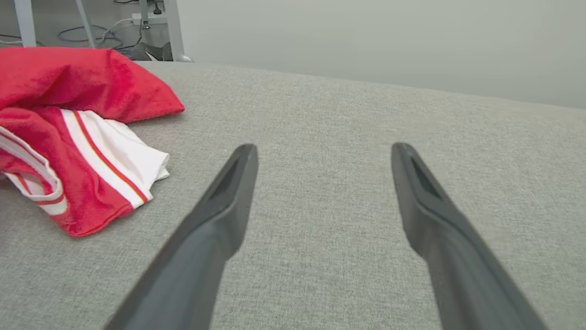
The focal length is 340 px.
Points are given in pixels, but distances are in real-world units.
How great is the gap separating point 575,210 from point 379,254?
7.14 inches

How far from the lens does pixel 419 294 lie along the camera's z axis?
21.7 centimetres

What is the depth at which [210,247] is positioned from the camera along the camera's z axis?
75 mm

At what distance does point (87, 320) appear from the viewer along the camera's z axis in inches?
8.05

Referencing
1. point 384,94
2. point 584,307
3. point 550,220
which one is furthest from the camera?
point 384,94

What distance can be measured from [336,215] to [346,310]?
7.0cm

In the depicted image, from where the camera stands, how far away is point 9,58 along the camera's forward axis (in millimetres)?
267

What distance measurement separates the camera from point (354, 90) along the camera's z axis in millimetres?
424

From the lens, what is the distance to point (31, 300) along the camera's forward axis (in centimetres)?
21.1

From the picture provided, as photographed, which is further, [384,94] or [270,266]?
[384,94]

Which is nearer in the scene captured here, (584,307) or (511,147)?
(584,307)

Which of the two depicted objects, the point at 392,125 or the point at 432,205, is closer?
the point at 432,205

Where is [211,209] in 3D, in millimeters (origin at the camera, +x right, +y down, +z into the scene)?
(-19, 10, 82)

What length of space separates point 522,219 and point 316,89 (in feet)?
0.858

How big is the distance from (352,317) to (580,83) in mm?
697

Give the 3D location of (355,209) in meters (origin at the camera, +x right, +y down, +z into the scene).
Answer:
(0.049, 0.034, 0.265)

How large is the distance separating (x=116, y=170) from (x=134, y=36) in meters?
1.475

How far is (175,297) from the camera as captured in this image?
6.6cm

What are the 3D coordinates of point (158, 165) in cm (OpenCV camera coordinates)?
(-10.6, 0.0, 27.2)

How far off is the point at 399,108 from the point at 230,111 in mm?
195

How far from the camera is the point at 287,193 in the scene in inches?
10.83

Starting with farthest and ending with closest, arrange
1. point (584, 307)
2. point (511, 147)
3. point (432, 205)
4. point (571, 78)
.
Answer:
point (571, 78)
point (511, 147)
point (584, 307)
point (432, 205)

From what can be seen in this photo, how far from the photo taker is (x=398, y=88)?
0.449 metres
